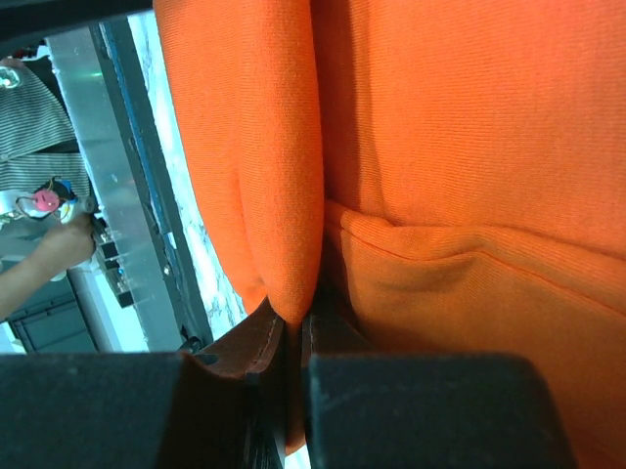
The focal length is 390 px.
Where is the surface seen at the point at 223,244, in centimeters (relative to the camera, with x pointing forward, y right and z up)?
(14.2, -3.4, -0.3)

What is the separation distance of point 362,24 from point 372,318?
7.3cm

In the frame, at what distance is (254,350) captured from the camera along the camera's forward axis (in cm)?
8.1

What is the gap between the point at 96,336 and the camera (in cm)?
204.2

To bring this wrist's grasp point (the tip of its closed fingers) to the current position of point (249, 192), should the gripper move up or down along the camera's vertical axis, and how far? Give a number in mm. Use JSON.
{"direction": "up", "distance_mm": 31}

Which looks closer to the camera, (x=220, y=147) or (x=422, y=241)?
(x=422, y=241)

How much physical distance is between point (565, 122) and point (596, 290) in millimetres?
28

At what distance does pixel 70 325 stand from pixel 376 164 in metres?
2.475

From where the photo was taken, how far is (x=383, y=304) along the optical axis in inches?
3.97

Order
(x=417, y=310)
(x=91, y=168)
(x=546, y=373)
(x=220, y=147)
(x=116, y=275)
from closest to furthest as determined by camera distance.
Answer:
(x=546, y=373)
(x=417, y=310)
(x=220, y=147)
(x=91, y=168)
(x=116, y=275)

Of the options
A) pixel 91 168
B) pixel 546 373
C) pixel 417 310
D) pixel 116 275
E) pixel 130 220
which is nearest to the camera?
pixel 546 373

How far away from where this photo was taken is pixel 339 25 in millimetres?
90

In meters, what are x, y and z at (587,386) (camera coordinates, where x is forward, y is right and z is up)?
(0.068, 0.049, -0.027)

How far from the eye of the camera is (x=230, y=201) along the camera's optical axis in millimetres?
128

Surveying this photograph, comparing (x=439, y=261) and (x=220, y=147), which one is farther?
(x=220, y=147)

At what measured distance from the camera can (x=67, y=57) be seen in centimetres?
49.9

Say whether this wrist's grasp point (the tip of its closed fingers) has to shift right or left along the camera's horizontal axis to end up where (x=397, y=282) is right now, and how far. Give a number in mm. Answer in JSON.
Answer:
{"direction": "right", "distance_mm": 26}

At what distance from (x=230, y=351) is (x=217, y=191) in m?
0.065

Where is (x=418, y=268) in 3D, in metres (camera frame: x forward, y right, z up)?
(0.086, 0.023, -0.007)

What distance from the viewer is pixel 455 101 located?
0.243ft

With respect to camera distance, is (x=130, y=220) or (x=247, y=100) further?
(x=130, y=220)

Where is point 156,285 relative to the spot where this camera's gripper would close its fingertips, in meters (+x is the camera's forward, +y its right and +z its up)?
(0.330, -0.193, -0.042)

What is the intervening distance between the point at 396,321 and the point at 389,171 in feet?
0.128

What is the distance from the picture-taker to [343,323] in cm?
9.7

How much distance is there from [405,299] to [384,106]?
0.153ft

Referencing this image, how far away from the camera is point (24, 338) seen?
1.993m

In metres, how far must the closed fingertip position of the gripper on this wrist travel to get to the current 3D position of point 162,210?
0.235
